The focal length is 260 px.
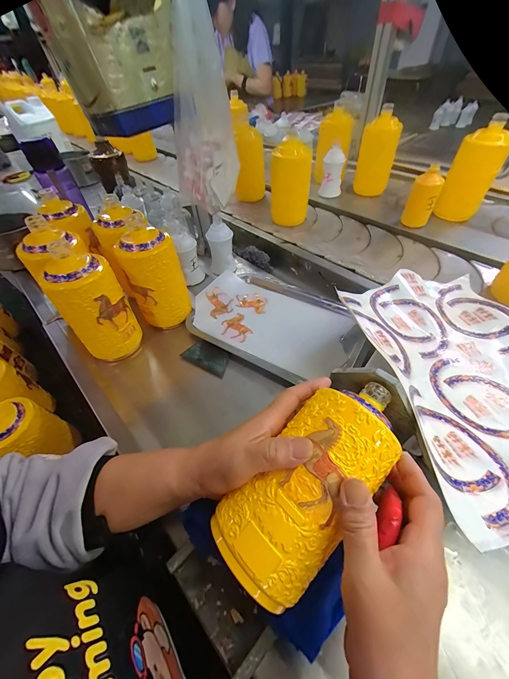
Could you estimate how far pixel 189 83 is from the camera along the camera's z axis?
1.245 feet

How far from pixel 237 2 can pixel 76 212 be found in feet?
5.215

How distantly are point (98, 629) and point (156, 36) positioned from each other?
0.615 m

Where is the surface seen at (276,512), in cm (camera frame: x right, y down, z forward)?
(1.6, 12.5, 18.9)

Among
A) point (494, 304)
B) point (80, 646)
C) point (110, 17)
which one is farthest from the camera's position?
point (494, 304)

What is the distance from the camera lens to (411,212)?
57.7 cm

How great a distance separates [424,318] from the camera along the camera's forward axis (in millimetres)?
405

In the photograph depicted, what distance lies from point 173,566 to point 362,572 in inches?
6.77

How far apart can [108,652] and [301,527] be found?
0.504ft

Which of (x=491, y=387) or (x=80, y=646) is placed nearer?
(x=80, y=646)

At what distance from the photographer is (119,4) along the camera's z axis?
0.298 metres

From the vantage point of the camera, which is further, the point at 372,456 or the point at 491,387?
the point at 491,387

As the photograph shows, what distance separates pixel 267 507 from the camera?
19.3 cm

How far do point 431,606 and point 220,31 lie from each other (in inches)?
82.46

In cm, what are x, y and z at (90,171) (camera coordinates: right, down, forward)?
(-57.9, -59.4, 92.9)

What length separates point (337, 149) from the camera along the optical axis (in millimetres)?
643

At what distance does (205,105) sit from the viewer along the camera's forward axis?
1.338ft

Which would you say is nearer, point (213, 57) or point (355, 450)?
point (355, 450)

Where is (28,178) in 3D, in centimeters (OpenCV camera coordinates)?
(-91.4, -64.9, 106.1)

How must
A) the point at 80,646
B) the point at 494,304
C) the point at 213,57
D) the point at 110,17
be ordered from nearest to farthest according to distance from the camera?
the point at 80,646
the point at 110,17
the point at 213,57
the point at 494,304

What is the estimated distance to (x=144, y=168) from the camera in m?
1.049

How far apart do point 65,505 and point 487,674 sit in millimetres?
375

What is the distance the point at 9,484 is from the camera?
24.4cm
